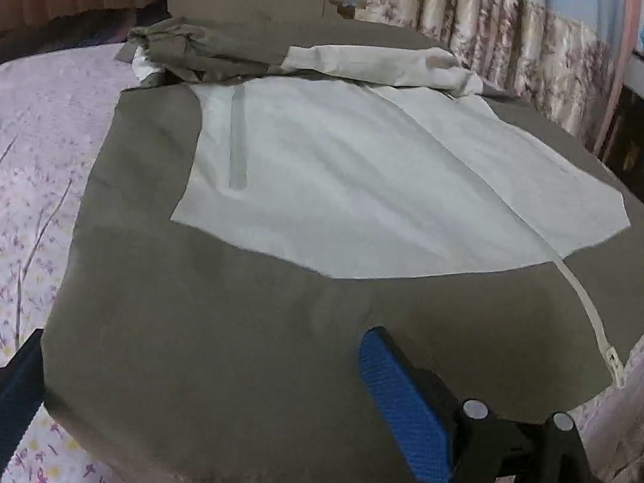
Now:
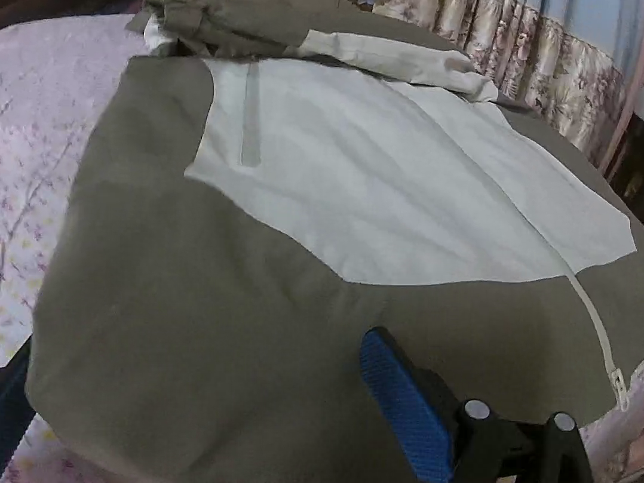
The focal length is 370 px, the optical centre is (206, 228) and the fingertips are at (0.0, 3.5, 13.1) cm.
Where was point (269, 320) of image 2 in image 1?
[263, 328]
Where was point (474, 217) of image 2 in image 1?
[457, 216]
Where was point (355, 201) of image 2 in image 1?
[338, 213]
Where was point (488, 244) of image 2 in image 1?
[474, 240]
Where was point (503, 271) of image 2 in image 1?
[489, 264]
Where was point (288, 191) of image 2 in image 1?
[275, 210]
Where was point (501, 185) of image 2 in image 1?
[486, 180]
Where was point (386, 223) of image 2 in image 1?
[370, 231]
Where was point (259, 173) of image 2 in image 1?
[246, 195]
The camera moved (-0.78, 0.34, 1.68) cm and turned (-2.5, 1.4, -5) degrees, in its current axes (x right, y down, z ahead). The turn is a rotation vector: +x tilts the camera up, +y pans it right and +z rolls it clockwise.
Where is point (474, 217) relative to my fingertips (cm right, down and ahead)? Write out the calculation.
Match in image 1: (457, 216)
Lens distortion: too large to triangulate
Estimated depth ≈ 17.1 cm
Right of the camera ≈ 15.3 cm
Down from the camera ≈ -0.6 cm
Offset = (right, down, depth) − fingertips = (15.3, -0.6, 17.1) − (0.0, 3.5, 13.1) = (15.3, -4.1, 4.0) cm
Between the fingers? no
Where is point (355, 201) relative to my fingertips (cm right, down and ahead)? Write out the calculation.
Match in image 1: (338, 213)
Lens distortion: too large to triangulate
Estimated depth ≈ 17.7 cm
Right of the camera ≈ 7.6 cm
Down from the camera ≈ -1.4 cm
Offset = (right, down, depth) − fingertips = (7.6, -1.4, 17.7) − (0.0, 3.5, 13.1) = (7.6, -4.9, 4.6) cm
Between the fingers? no
